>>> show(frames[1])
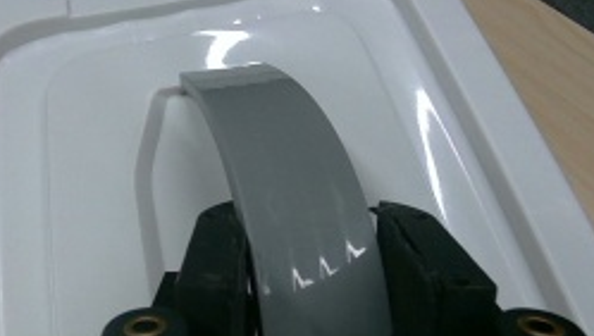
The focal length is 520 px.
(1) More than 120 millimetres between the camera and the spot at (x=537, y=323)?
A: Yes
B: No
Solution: B
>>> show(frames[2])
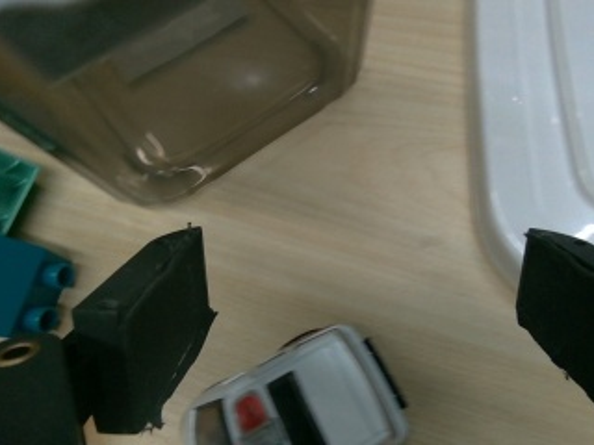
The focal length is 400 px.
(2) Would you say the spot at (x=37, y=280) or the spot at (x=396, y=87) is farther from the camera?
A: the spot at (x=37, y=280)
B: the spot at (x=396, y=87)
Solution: B
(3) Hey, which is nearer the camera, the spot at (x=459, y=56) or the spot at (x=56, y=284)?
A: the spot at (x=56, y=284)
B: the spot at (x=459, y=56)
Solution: A
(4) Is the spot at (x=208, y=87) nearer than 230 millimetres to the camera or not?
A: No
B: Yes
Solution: B
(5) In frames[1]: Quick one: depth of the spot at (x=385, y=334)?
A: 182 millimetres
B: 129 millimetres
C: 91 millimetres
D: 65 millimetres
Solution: C
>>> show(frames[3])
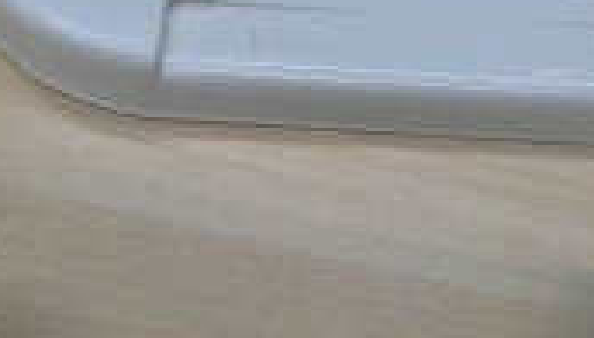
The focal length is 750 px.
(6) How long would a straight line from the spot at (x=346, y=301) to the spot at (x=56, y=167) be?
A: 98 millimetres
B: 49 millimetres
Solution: B
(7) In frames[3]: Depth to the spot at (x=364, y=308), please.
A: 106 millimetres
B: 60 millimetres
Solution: A
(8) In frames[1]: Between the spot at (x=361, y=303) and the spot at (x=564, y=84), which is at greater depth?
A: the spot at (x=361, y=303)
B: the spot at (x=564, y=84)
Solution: B
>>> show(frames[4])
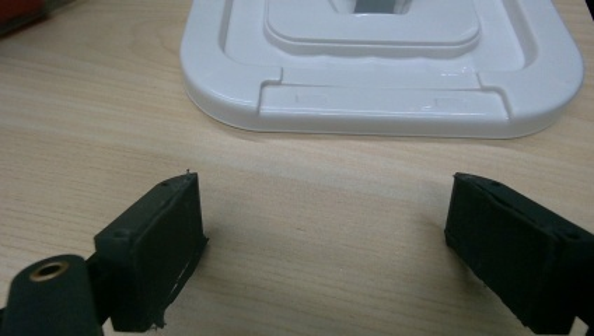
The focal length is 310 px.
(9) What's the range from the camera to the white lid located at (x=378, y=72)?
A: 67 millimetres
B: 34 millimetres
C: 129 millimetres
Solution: C
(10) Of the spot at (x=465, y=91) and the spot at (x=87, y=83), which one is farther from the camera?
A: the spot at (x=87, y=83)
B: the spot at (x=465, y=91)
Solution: A
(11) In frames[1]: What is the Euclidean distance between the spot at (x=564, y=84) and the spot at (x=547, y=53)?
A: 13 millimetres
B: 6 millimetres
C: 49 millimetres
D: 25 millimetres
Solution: D
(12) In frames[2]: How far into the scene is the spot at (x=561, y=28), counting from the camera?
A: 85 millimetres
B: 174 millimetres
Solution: B
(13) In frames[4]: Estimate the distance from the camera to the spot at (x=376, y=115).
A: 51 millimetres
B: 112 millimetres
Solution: B
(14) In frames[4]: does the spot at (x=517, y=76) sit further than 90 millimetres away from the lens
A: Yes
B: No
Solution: A
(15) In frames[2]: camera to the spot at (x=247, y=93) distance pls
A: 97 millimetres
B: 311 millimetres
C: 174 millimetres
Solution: C
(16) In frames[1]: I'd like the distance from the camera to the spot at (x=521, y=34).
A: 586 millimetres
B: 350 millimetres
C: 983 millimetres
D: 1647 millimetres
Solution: B
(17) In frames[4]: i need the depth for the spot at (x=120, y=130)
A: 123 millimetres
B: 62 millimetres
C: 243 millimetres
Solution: A
